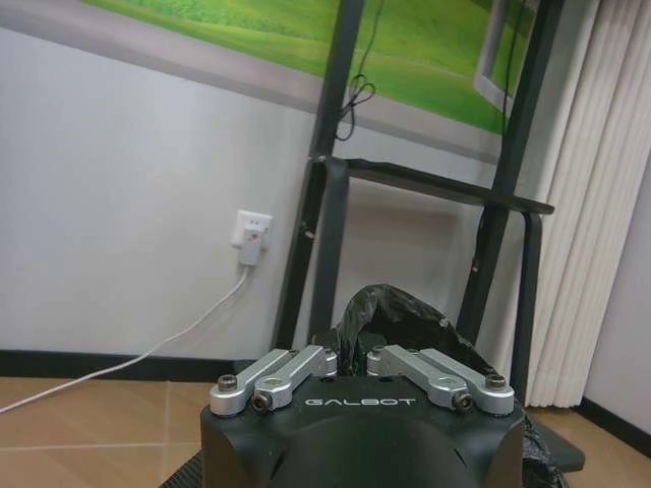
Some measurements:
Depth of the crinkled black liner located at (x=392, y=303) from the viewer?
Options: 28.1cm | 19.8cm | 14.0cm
28.1cm

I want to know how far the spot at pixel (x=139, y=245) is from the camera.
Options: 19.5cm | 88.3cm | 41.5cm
88.3cm

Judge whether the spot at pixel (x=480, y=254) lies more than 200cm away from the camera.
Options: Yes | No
No

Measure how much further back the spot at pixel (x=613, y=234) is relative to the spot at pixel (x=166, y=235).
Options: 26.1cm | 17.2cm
26.1cm

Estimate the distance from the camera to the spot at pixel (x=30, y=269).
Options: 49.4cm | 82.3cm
82.3cm

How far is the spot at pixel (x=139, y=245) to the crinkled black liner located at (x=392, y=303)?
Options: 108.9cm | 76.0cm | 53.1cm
76.0cm

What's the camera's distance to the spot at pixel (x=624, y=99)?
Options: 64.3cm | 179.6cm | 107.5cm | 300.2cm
107.5cm

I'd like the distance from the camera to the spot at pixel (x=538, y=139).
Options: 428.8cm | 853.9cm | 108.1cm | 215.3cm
108.1cm

